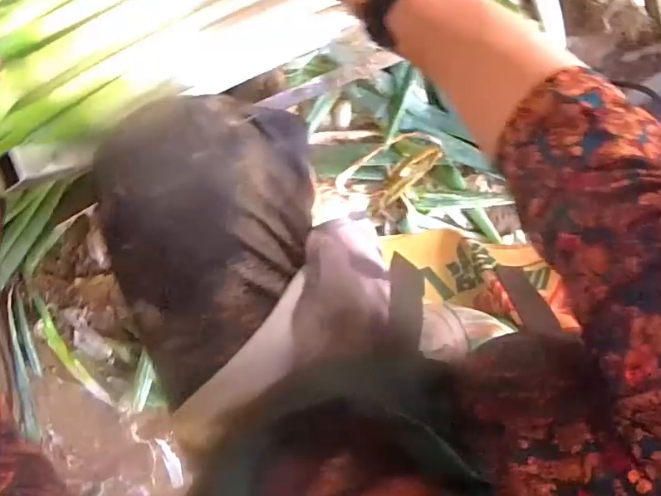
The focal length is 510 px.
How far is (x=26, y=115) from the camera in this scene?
362 millimetres

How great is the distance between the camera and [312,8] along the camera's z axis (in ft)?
1.351

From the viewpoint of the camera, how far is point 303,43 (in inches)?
17.22

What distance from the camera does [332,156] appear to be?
0.707 metres

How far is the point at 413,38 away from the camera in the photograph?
0.983ft

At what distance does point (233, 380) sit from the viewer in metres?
0.321

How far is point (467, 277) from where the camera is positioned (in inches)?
20.94

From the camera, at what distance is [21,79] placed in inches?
13.56
